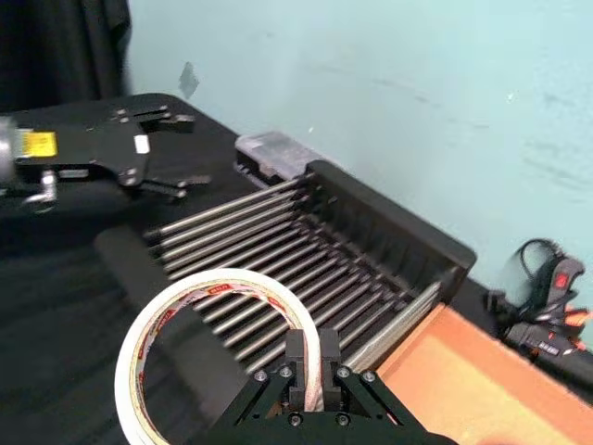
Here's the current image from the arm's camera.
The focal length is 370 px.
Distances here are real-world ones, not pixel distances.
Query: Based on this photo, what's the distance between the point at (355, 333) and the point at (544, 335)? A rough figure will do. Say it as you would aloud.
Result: one hundred eighty-four millimetres
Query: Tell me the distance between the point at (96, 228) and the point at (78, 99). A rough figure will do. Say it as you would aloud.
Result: six hundred twenty-four millimetres
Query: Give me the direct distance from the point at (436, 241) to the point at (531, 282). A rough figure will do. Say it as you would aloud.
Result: one hundred thirty-nine millimetres
